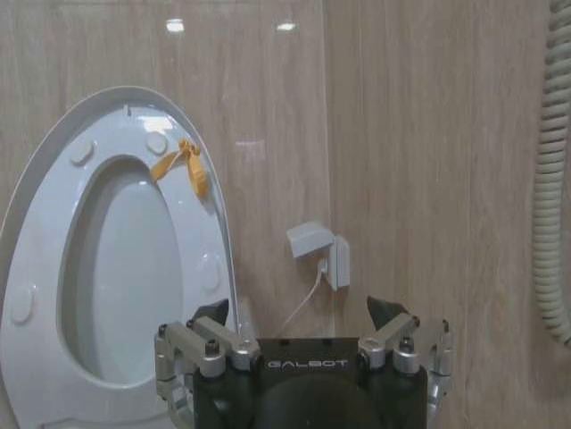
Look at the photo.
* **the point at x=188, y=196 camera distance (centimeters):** 49.5
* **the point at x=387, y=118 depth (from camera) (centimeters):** 49.3
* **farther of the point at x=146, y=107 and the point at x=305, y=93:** point at x=305, y=93
